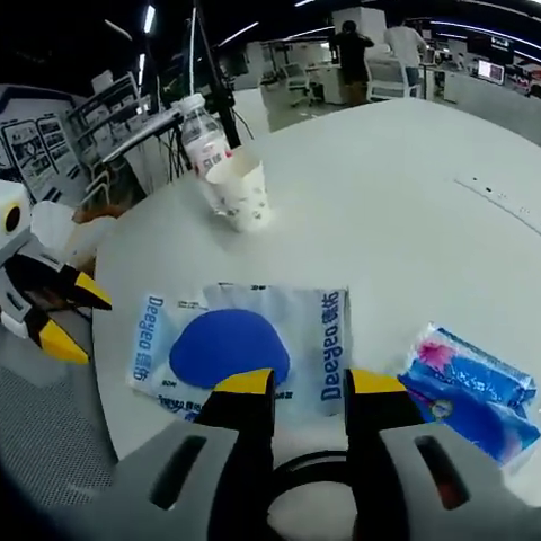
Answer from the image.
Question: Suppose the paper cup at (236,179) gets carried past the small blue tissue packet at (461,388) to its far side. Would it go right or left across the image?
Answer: Right

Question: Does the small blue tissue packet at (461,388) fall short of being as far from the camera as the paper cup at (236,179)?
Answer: Yes

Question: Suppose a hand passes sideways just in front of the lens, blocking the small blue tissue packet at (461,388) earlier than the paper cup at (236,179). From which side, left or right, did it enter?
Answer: Right

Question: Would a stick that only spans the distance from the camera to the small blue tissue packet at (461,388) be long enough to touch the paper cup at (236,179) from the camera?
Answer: No

